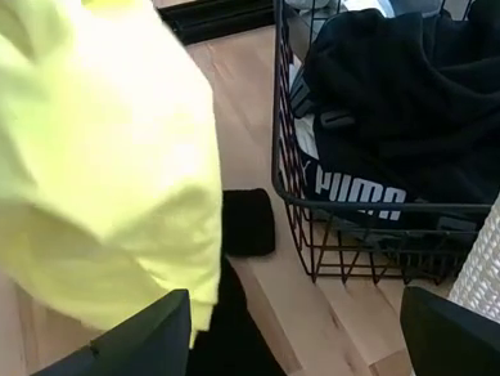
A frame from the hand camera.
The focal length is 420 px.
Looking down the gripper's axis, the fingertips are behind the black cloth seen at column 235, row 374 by 5.7 inches.
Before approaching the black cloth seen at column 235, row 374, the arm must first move 1.2 inches to the left and 5.6 inches down.
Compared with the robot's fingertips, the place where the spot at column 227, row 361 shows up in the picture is lower.
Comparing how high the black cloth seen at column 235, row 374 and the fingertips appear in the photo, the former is lower.
